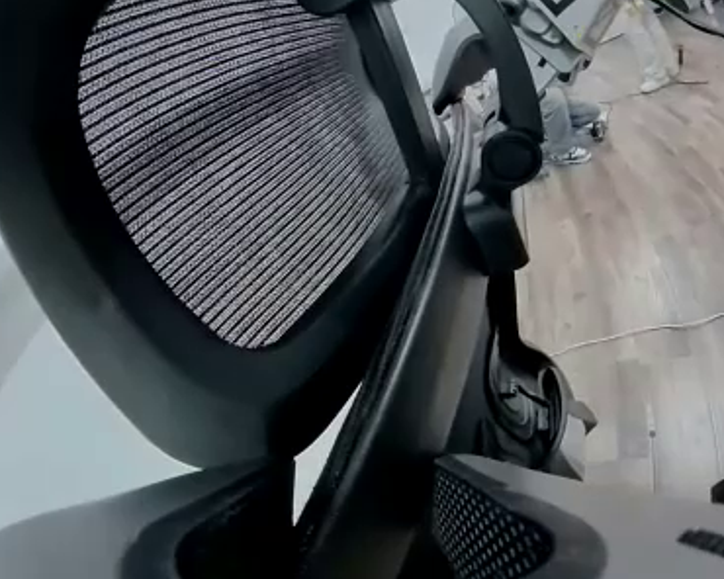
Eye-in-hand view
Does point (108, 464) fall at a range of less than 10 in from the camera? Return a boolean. False
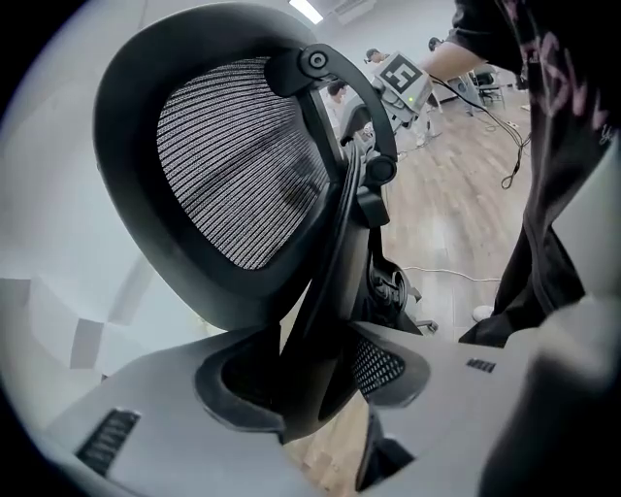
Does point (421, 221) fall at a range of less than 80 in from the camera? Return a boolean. True
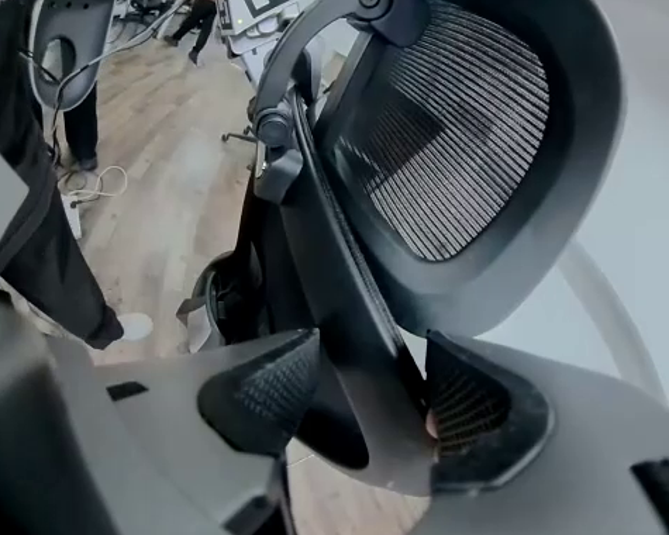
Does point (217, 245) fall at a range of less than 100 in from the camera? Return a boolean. True
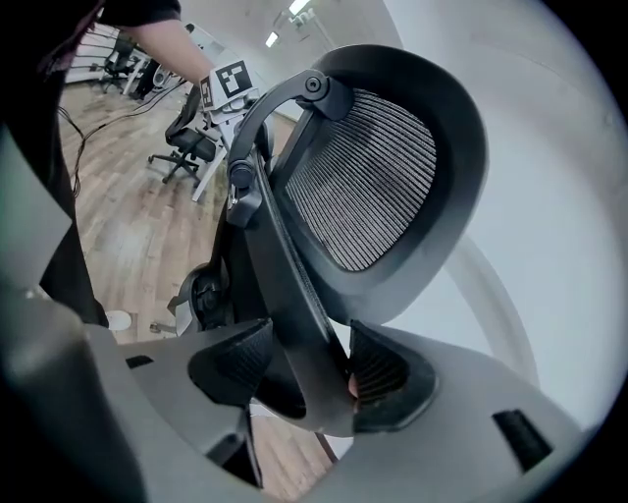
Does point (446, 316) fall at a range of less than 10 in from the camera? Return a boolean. False
